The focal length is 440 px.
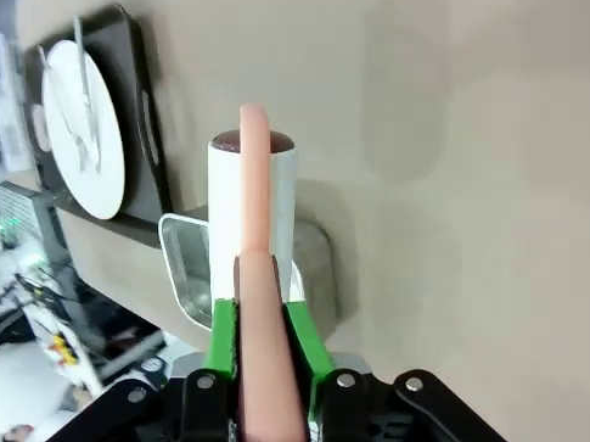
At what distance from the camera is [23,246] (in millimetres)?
1964

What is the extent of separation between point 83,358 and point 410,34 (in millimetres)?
2036

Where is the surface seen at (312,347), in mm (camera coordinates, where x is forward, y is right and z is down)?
(122, 5, 36)

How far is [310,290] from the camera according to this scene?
33.5cm

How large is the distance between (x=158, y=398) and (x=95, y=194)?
57.5 cm

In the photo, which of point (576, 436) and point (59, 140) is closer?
point (576, 436)

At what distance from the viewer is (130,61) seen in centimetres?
45.0

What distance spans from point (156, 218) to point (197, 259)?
0.105 meters

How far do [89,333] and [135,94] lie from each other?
168.5cm

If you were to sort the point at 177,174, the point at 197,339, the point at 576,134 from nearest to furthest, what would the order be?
the point at 576,134
the point at 177,174
the point at 197,339

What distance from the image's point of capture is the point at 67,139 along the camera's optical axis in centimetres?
62.1

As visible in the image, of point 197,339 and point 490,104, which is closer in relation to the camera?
point 490,104

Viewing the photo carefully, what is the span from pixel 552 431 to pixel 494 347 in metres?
0.096

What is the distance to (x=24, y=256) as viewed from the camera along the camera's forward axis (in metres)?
1.771

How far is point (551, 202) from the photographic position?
23.5 centimetres

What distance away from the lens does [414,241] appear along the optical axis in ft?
1.027

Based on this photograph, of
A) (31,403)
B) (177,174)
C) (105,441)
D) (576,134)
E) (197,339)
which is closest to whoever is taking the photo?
(105,441)

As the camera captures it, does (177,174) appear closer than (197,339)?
Yes

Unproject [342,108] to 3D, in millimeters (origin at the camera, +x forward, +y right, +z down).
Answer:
(309, 35, -80)

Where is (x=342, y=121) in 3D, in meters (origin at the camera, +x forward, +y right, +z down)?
(0.313, 0.035, -0.072)

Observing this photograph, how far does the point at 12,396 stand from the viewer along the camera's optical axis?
317.0 cm

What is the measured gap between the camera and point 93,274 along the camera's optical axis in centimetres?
81.6

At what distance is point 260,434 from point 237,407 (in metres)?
0.013
